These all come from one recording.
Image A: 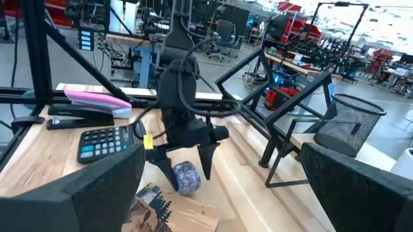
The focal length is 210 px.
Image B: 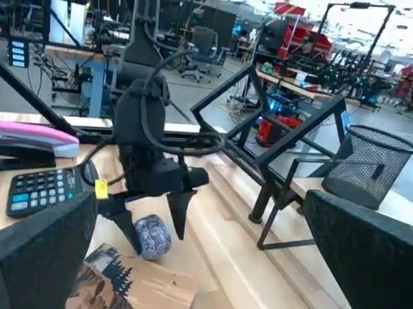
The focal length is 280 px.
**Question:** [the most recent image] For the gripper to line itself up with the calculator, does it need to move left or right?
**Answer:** left

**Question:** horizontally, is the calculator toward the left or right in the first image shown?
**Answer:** left

